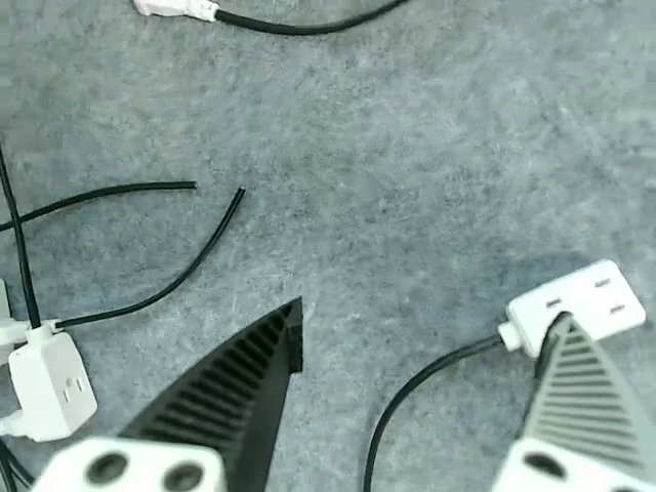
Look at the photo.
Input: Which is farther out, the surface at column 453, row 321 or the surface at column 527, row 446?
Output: The surface at column 453, row 321.
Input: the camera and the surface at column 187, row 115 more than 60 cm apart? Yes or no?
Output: No.
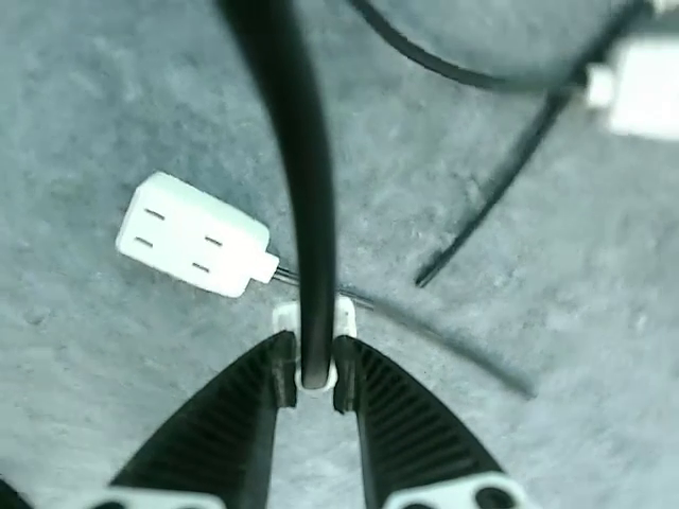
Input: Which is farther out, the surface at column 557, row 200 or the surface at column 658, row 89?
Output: The surface at column 557, row 200.
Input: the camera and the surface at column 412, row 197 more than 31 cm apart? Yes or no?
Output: No.
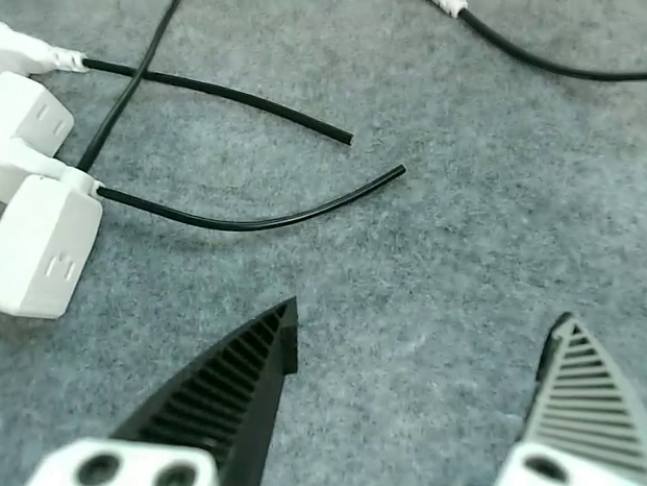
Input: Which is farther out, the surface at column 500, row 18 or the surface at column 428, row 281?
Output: The surface at column 500, row 18.
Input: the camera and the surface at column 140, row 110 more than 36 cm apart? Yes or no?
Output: No.
